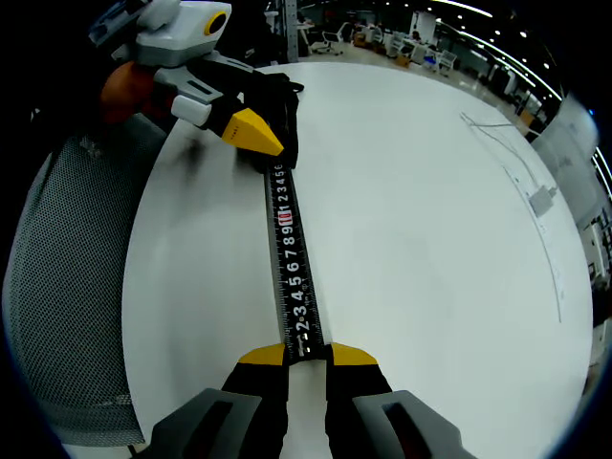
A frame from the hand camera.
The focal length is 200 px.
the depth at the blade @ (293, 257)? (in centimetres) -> 13.0
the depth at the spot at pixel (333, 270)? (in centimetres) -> 14.5
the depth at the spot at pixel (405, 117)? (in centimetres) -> 23.0
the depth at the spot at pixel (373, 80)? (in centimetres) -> 30.7
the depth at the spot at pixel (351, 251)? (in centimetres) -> 15.1
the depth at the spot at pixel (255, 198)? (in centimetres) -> 17.7
